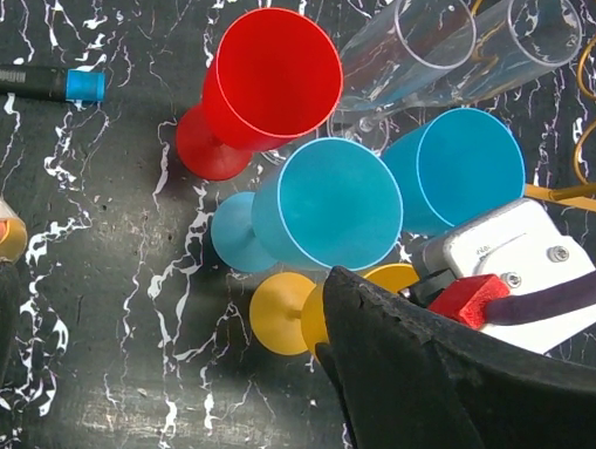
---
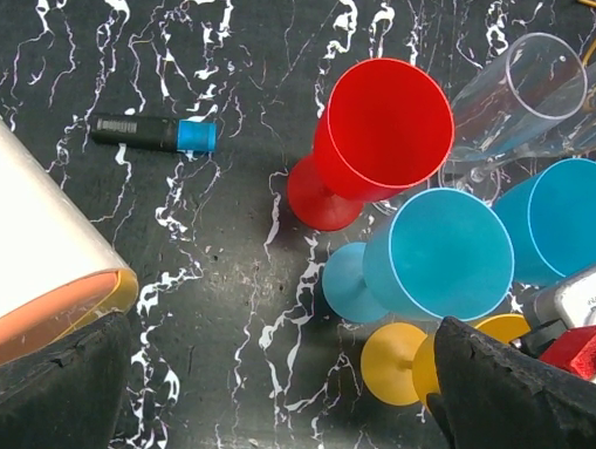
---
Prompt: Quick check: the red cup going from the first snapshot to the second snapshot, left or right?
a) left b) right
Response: b

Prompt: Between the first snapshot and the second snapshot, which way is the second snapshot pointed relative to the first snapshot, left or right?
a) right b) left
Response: b

